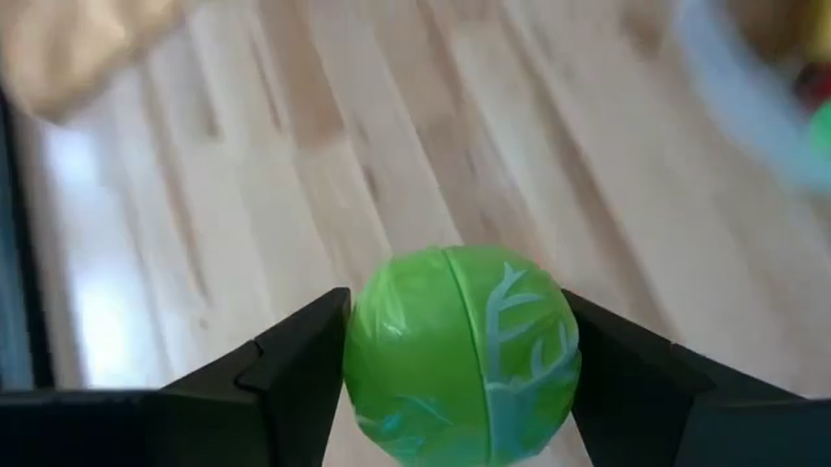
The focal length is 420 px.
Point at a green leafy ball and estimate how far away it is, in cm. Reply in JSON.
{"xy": [462, 356], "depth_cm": 7.2}
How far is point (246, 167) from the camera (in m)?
0.298
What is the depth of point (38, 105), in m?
0.346
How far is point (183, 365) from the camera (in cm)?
28.2
